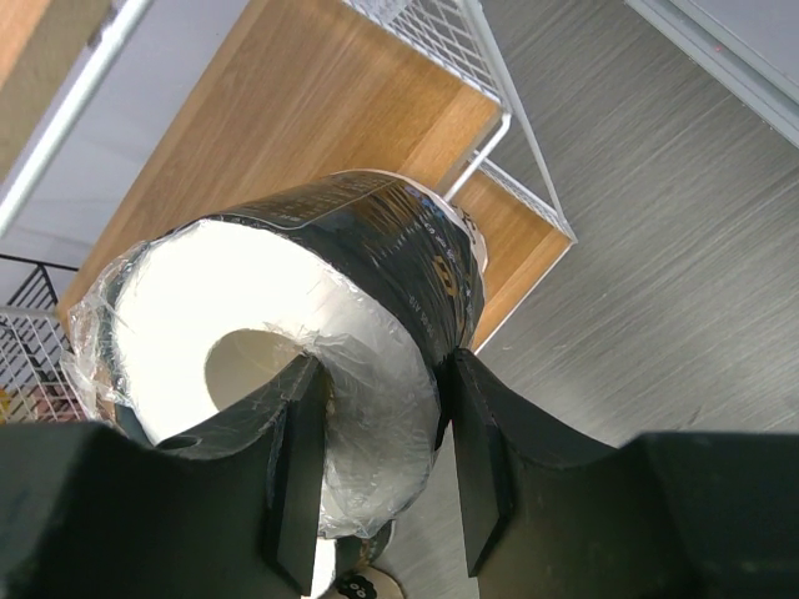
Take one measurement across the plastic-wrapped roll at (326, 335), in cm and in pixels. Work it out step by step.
Real span ≈ 7.8 cm
Endpoints: (152, 242), (438, 396)
Span in pixels = √((438 - 152)² + (396 - 242)²) = 325 px
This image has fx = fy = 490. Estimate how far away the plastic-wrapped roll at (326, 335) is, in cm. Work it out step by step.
Distance from the camera = focal length · real span / span in pixels = 490 · 7.8 / 325 = 11.8 cm
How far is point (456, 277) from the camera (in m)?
0.155
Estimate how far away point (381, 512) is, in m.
0.133
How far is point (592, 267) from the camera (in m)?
0.435
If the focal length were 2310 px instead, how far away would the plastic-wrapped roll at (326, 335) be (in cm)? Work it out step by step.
Distance from the camera = focal length · real span / span in pixels = 2310 · 7.8 / 325 = 55.4 cm
